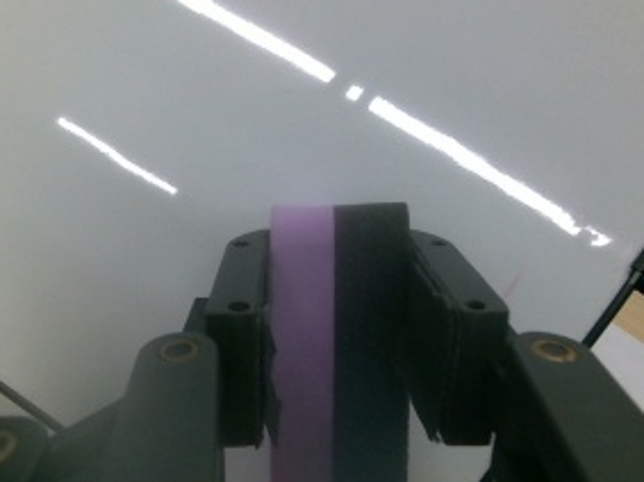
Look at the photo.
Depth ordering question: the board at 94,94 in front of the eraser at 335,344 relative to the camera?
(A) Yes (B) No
B
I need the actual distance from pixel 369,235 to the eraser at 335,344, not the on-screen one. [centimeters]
2.4 cm
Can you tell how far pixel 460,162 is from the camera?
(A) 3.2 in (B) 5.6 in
B
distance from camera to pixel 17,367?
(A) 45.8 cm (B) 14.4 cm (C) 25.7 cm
B
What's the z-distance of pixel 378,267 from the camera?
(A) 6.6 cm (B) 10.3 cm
B
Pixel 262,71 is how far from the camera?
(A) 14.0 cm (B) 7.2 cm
A
